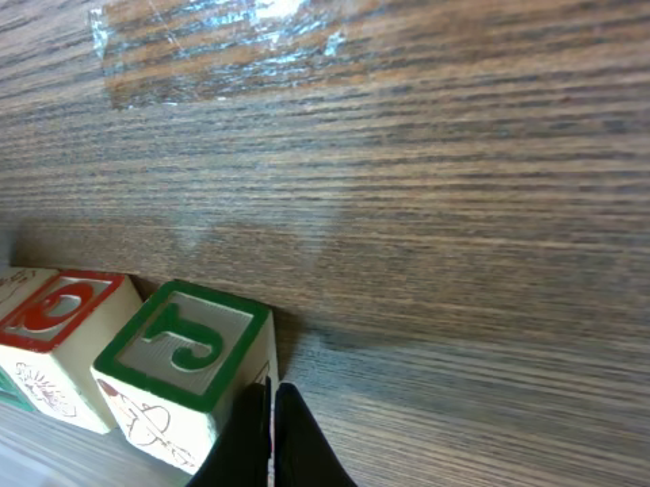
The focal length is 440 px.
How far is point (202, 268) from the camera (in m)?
0.10
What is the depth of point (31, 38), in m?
0.08
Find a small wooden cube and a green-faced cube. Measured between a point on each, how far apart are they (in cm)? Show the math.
Small wooden cube: at (46, 342), depth ≈ 10.1 cm
Green-faced cube: at (190, 351), depth ≈ 9.1 cm
Difference across the image ≈ 3.5 cm
Depth difference = 10.1 − 9.1 = 1.0 cm
Straight-line distance = √(difference across the image² + depth difference²) = √(3.5² + 1.0²) = 3.6 cm
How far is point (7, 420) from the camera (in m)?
0.28
